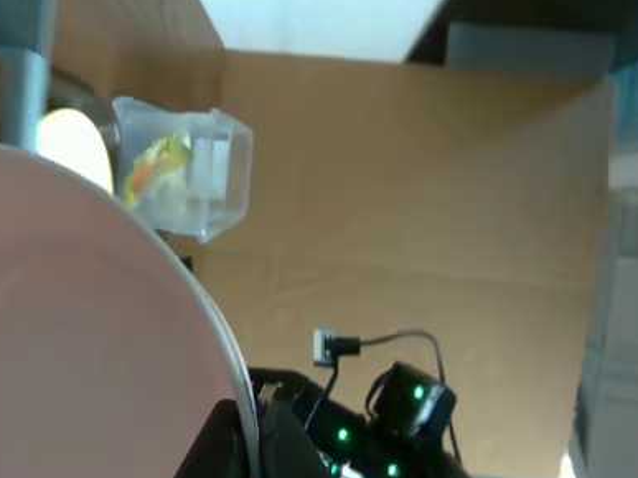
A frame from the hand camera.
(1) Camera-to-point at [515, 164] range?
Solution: Its depth is about 114.0 centimeters.
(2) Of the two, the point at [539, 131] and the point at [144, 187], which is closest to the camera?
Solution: That's the point at [144, 187].
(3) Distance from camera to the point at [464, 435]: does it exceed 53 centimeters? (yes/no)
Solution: Yes.
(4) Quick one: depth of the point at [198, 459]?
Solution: About 6.9 centimeters from the camera.
